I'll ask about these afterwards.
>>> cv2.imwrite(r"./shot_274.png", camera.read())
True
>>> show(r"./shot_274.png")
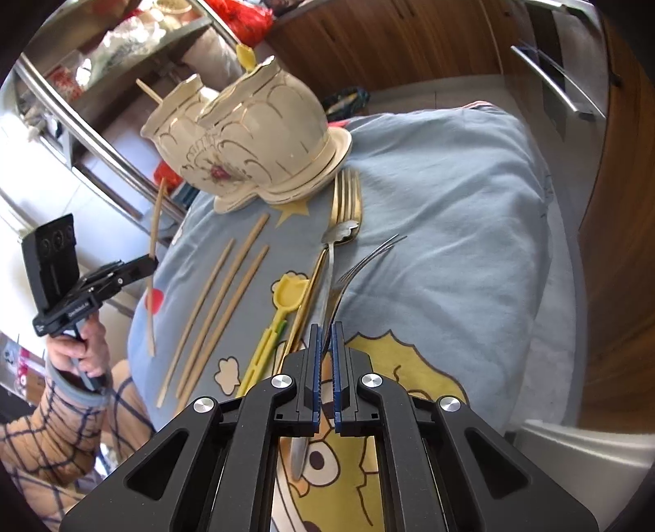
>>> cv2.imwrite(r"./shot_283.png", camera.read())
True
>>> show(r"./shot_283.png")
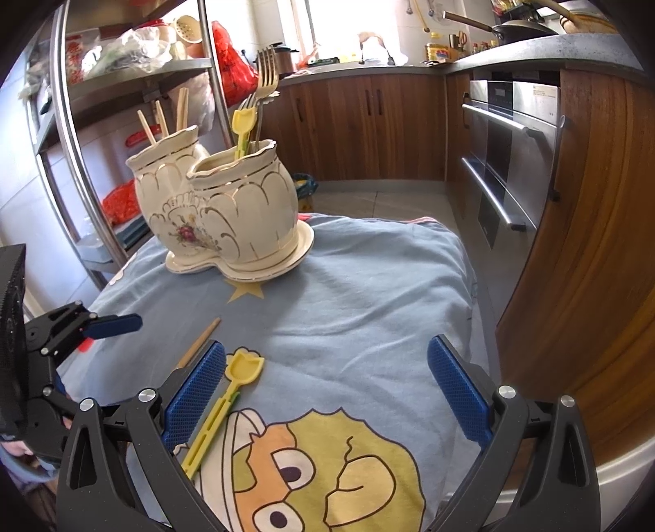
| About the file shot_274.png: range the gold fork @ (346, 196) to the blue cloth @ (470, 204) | 9 cm |
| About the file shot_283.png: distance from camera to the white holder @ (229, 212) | 17 cm |
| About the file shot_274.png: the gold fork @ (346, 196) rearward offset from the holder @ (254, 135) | 4 cm |
